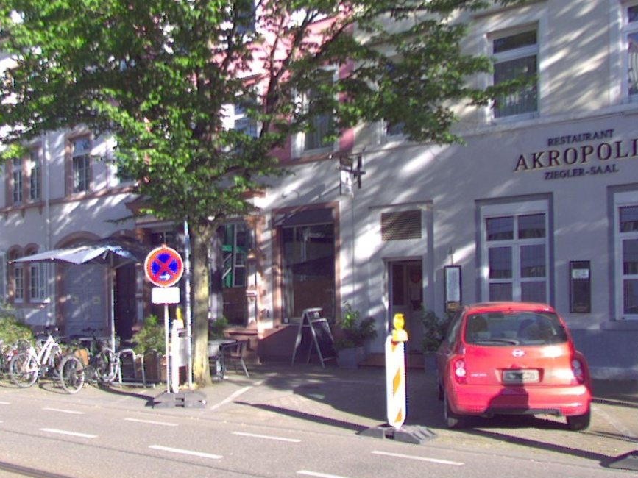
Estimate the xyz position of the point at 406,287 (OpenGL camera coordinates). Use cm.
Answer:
(212, -120, -1869)

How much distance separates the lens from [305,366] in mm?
14943

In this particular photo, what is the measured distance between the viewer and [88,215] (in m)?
22.0

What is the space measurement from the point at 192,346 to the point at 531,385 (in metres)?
6.30

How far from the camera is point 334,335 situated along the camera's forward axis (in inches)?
652

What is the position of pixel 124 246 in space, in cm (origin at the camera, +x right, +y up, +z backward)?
(-377, -13, -1390)

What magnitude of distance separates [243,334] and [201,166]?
3770 millimetres

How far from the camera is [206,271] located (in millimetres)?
13323

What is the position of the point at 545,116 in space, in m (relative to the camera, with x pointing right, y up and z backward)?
(4.17, 2.20, -14.71)

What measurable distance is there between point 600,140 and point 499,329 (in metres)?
6.40

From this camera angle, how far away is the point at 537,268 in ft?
48.5

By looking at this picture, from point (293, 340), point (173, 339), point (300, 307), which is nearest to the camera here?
point (173, 339)

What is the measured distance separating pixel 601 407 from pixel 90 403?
22.6 feet

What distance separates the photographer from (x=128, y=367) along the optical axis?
1462 centimetres

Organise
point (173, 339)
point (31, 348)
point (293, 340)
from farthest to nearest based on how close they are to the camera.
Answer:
point (293, 340), point (31, 348), point (173, 339)

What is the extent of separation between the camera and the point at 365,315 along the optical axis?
54.1ft

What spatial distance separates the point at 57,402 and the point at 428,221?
862 cm

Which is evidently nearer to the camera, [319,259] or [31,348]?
[31,348]

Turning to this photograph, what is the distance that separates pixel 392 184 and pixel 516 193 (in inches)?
103

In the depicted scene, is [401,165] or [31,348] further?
[401,165]

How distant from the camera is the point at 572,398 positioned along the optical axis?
8622 mm

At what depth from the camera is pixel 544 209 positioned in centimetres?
1529

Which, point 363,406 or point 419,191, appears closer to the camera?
point 363,406
